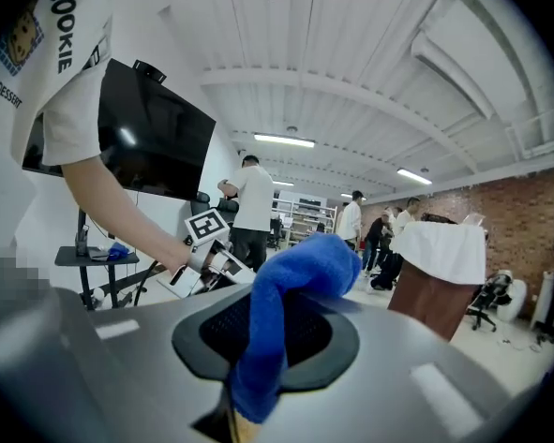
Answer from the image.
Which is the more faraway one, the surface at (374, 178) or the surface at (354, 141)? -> the surface at (374, 178)
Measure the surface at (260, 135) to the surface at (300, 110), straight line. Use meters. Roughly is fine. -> 0.9 metres
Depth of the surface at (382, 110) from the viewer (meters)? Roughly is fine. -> 1.4 metres
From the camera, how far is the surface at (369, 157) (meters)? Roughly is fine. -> 3.1 metres
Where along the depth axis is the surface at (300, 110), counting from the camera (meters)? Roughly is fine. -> 2.1 metres
